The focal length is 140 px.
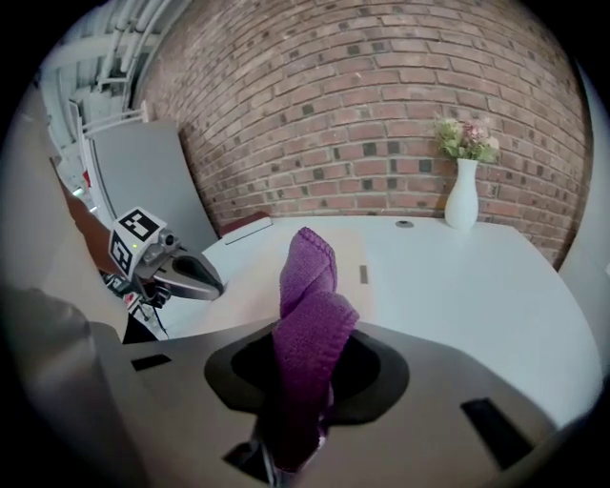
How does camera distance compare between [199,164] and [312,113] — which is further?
[199,164]

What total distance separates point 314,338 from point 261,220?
603 mm

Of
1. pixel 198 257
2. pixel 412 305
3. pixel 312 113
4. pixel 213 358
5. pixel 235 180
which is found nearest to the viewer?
pixel 213 358

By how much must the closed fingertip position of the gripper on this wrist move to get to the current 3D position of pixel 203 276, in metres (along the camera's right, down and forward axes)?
(-0.169, 0.002, 0.107)

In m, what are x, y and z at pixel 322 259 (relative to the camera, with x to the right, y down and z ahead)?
(0.010, 0.009, 0.082)

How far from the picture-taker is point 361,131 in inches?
15.08

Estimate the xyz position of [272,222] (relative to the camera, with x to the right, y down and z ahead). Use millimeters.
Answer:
(-154, -103, 644)

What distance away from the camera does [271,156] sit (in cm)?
55.6

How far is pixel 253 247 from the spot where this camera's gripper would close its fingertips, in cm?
43.2

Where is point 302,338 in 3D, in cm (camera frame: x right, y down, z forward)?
(-0.1, 4.5, 6.2)

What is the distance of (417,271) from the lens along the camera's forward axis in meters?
0.254

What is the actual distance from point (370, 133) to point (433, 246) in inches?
15.48

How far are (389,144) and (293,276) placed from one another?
53.1 centimetres

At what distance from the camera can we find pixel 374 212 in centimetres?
51.5

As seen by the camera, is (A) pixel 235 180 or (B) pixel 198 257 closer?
(B) pixel 198 257

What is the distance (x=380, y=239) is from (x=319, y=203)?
309mm

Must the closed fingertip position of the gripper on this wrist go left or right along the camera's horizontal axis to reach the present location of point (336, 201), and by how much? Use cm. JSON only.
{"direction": "right", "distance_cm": 13.2}

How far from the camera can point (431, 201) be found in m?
0.403

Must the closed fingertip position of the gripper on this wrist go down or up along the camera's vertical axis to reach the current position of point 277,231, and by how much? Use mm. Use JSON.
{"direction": "up", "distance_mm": 109}

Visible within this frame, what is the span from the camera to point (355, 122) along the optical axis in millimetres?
374

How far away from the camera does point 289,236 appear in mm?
501

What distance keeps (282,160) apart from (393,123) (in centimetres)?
43.2

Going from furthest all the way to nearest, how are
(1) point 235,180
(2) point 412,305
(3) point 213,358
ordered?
(1) point 235,180, (2) point 412,305, (3) point 213,358

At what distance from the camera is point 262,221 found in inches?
24.18

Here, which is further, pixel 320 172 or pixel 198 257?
pixel 320 172

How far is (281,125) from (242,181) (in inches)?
13.92

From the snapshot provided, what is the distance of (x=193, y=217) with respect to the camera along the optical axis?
78.9cm
